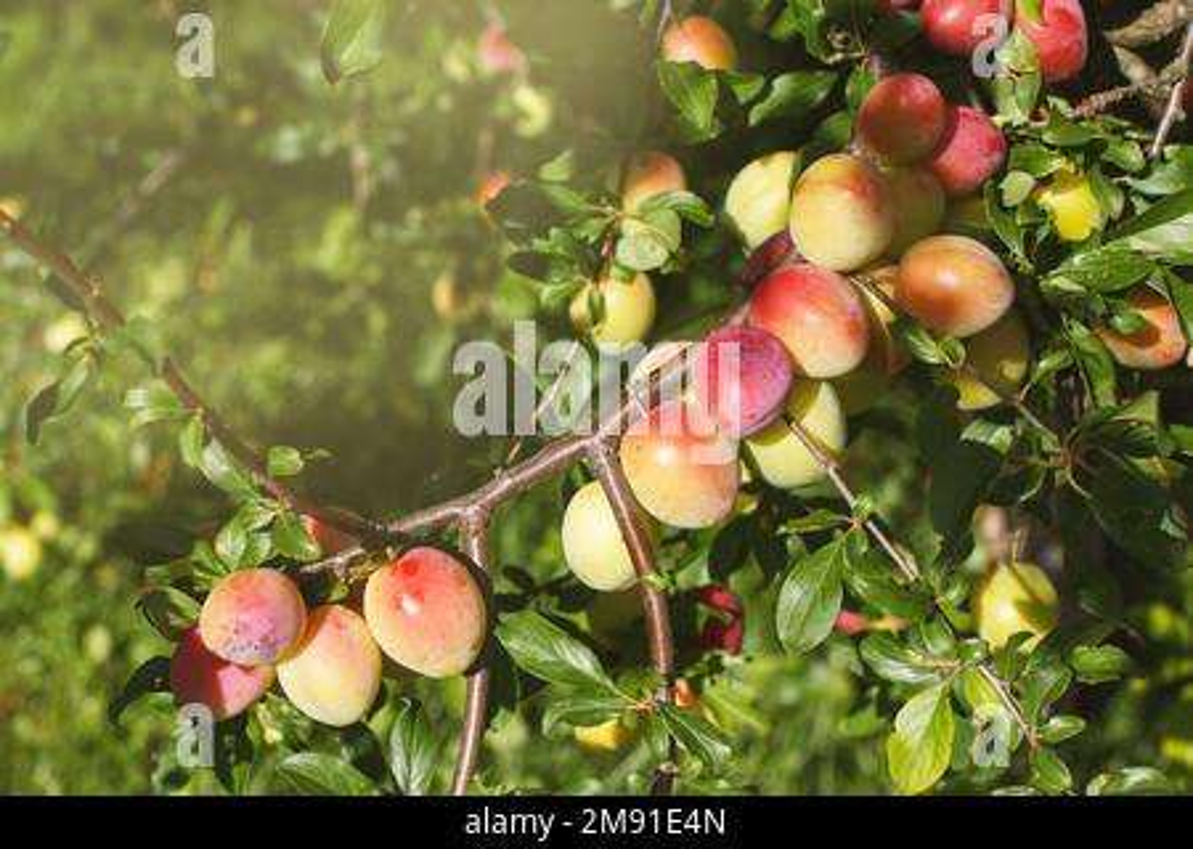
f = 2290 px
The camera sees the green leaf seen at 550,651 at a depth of 0.700m.
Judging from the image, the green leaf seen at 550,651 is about 0.041m long.
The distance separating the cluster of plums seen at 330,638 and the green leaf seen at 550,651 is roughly 0.067m.
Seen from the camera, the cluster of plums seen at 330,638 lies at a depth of 0.686m.
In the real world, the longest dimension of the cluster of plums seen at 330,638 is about 0.095m.
